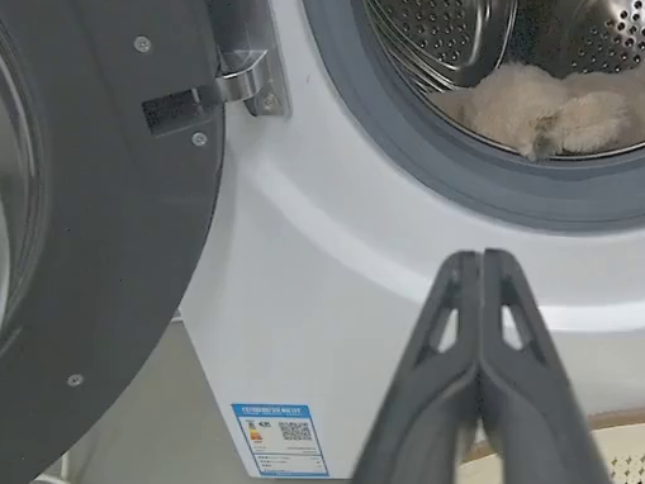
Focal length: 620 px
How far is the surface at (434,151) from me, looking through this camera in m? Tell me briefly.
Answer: Roughly 0.409 m from the viewpoint.
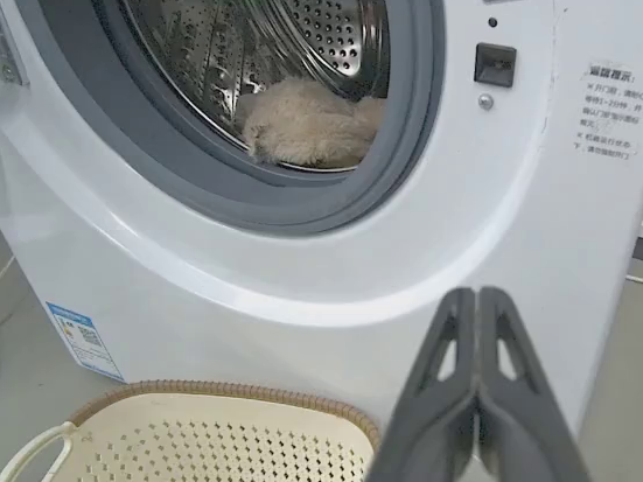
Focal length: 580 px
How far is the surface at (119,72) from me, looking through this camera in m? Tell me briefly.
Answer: Roughly 0.537 m from the viewpoint.
